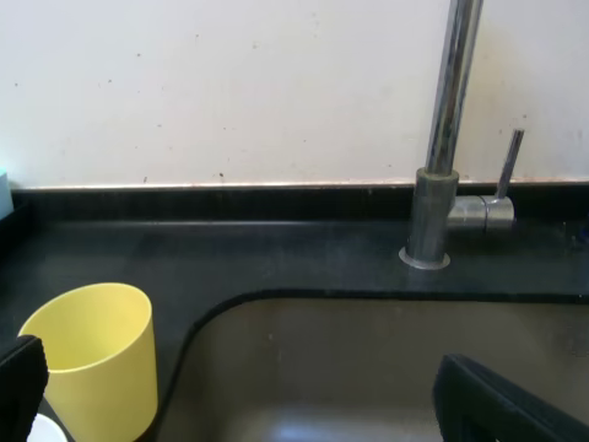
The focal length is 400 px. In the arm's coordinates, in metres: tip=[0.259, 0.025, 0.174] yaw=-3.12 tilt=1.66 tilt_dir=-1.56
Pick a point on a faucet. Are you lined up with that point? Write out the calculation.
Faucet: at (444, 136)
Spot straight below the gripper: below the image
Offset right in the image ≈ 0.153 m
Offset up in the image ≈ 0.277 m
Image right, in the arm's axes = (cos(yaw), sin(yaw)) = (cos(-3.12), sin(-3.12)) = (-1.000, -0.022)
Image up, in the arm's axes = (-sin(yaw), cos(yaw)) = (0.022, -1.000)
Move = offset right × image right + offset up × image up = 0.153 × (-1.000, -0.022) + 0.277 × (0.022, -1.000) = (-0.147, -0.280) m
Goal = tip + move = (0.259, 0.025) + (-0.147, -0.280) = (0.112, -0.255) m
Length of the move = √((-0.147)² + (-0.280)²) = 0.316 m
Lined up (within 0.02 m)? 0.316 ≥ 0.02, so no
